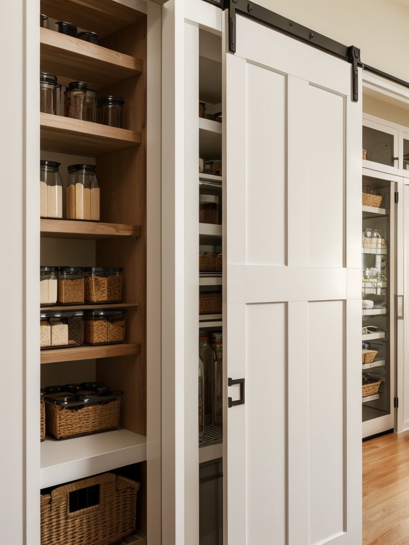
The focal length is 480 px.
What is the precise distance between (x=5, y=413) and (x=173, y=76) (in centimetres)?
103

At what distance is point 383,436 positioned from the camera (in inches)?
143

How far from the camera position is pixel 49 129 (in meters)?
1.36

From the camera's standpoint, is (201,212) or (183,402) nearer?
(183,402)

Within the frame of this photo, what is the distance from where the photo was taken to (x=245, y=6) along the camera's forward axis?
1.56 meters

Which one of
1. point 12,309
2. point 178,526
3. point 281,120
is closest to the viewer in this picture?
point 12,309

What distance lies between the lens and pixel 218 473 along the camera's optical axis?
5.54 feet

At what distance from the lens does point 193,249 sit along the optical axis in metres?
1.48

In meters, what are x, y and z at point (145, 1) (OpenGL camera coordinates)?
(-0.18, 0.82, -1.46)

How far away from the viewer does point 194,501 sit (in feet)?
4.80

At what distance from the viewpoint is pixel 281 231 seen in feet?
5.59

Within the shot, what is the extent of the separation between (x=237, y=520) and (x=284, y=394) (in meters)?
0.43

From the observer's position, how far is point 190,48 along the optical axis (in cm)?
148

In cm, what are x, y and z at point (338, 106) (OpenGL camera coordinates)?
(54, 66, -192)

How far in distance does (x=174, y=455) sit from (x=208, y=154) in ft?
3.71

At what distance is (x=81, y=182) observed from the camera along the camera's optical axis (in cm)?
154

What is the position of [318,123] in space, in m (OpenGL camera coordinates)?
(0.43, 0.57, -1.84)

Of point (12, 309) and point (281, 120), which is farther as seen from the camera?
point (281, 120)

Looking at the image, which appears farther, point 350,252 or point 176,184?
point 350,252

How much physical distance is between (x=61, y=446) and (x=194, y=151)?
0.98 m

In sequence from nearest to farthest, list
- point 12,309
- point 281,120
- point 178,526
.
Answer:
point 12,309 < point 178,526 < point 281,120

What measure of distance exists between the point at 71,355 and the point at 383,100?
3.10 metres

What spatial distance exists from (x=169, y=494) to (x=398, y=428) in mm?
2775
